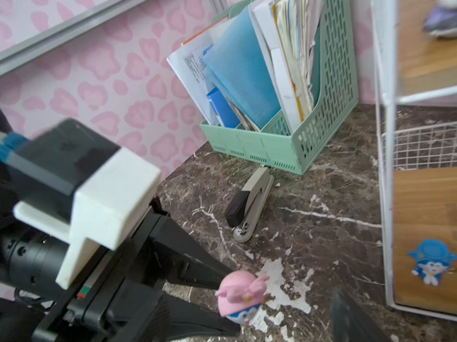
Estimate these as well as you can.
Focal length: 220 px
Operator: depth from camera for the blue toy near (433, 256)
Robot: 8.5 in
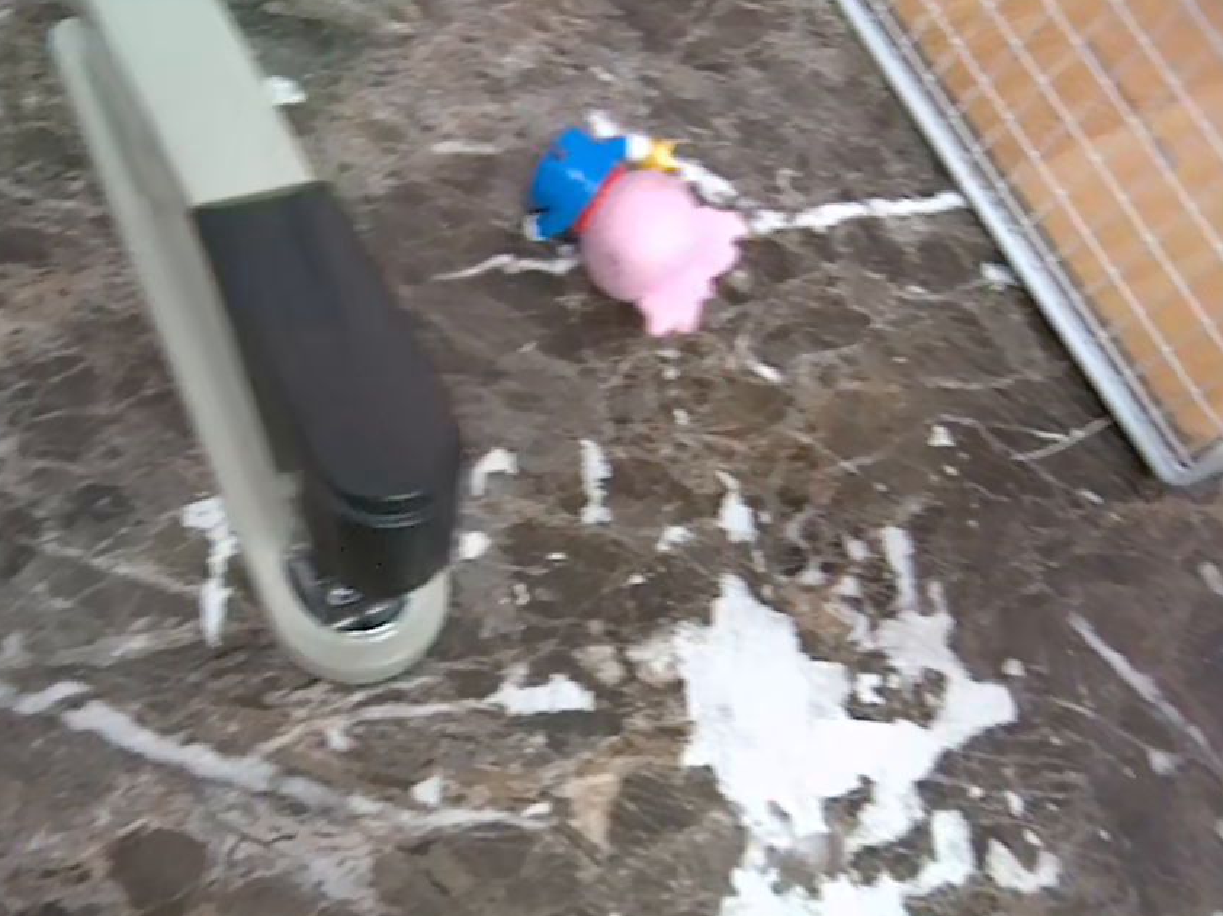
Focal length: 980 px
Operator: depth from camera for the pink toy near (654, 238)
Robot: 9.0 in
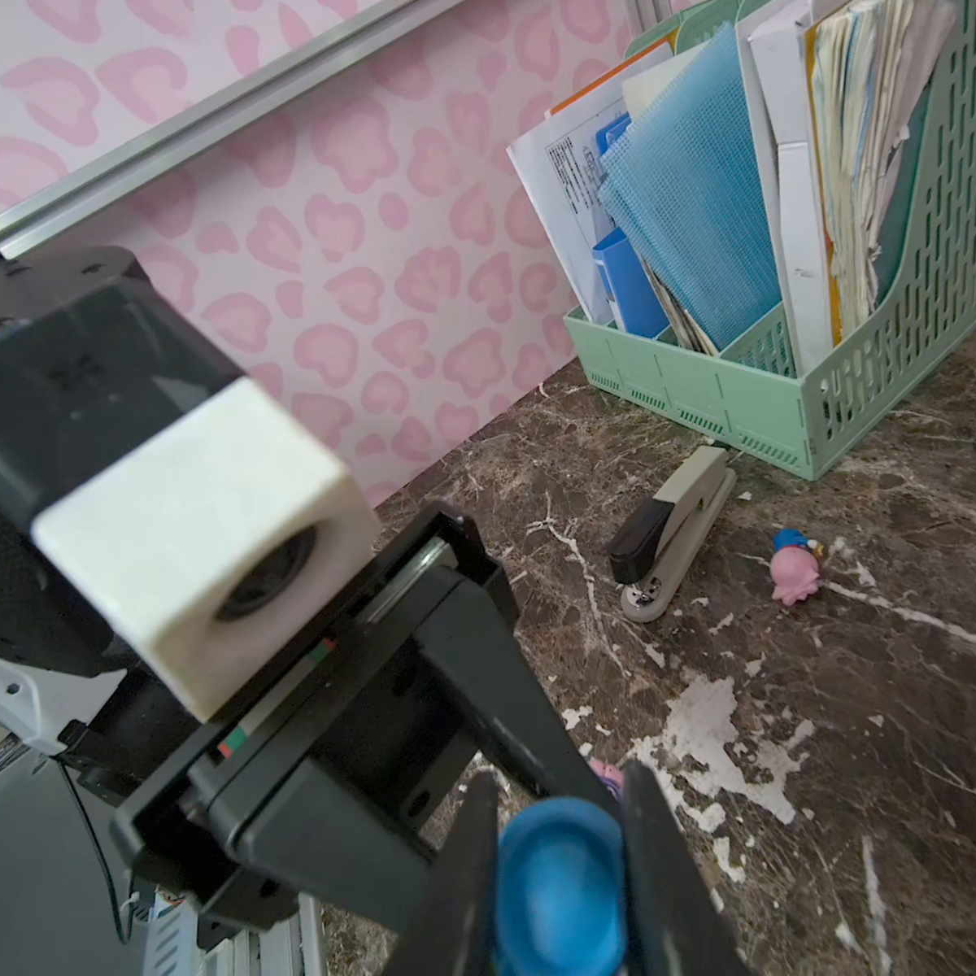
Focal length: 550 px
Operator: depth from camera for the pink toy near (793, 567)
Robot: 14.2 in
